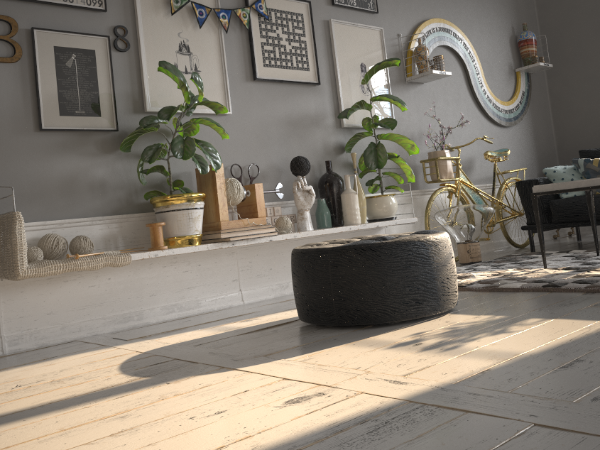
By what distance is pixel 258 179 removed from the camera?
3.98 m

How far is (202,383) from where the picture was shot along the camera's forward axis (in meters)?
1.94

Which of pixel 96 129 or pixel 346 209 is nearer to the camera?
pixel 96 129

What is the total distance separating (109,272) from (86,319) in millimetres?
257

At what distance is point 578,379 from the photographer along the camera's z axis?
1.58m

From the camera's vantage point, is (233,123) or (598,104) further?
(598,104)

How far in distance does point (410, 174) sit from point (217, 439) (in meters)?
3.24

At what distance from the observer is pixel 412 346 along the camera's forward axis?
213 cm

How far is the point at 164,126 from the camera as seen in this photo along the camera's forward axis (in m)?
3.56

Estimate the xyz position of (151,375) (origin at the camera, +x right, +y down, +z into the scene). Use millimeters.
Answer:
(-496, 501, 2130)

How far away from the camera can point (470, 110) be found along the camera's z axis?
5622 millimetres

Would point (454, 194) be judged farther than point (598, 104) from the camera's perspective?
No

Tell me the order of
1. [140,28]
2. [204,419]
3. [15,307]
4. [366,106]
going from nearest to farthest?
[204,419] < [15,307] < [140,28] < [366,106]

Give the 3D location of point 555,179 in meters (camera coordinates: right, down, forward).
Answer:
(2.05, -0.36, 5.07)

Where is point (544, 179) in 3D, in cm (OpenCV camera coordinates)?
(198, -37, 512)

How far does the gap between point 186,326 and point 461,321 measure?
4.45ft

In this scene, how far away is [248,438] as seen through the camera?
140 centimetres

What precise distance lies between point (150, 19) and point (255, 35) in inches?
29.8

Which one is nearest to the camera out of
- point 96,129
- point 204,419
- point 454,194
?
point 204,419

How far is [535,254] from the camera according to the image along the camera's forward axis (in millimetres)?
4646

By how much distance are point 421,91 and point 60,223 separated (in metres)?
3.21

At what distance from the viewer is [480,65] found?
572cm

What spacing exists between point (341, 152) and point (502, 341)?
261cm
